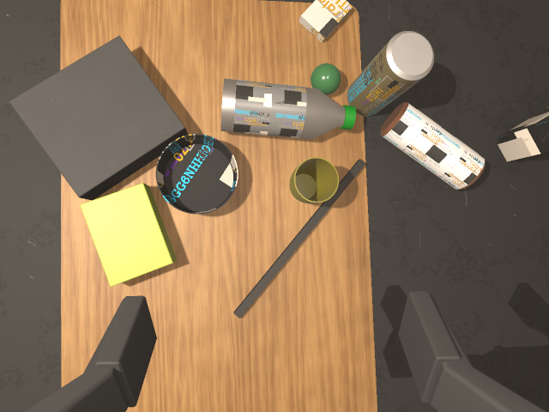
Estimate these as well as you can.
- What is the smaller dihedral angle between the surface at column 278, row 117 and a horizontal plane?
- About 32°.
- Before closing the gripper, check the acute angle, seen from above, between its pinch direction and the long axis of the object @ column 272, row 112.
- About 4°.
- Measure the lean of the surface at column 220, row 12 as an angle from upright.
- About 90°.
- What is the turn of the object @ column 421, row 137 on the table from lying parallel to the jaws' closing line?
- About 35°.
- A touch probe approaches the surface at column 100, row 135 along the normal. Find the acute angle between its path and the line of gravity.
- About 0°.
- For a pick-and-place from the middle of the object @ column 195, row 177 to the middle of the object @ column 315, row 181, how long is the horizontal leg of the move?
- About 14 centimeters.
